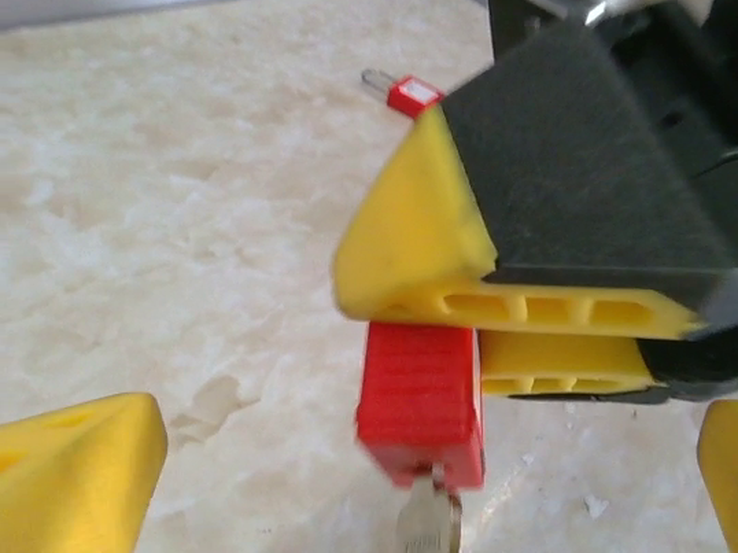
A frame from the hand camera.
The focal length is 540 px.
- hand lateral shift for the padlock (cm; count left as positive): 0.2
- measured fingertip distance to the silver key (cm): 1.9
